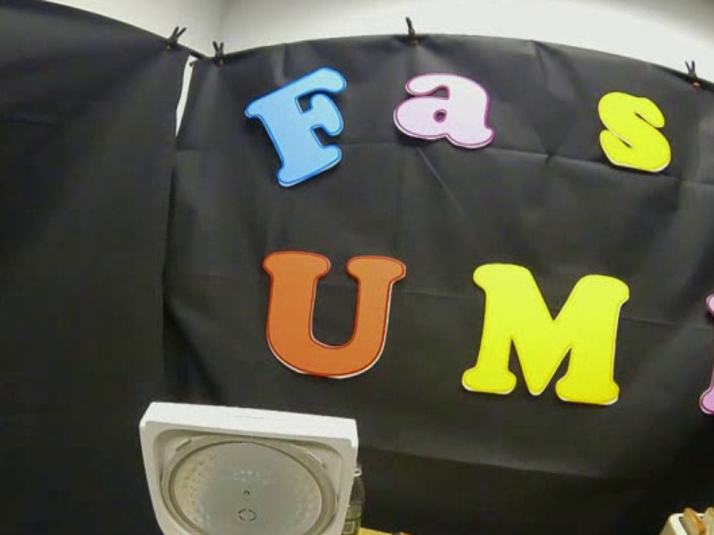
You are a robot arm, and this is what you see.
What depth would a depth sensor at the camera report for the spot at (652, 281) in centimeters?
74.7 centimetres

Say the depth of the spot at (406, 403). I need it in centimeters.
82.4 centimetres

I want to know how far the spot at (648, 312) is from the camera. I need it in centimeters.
74.1 centimetres

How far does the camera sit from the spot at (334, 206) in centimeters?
93.1 centimetres

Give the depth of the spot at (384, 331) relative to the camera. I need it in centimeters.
86.7 centimetres

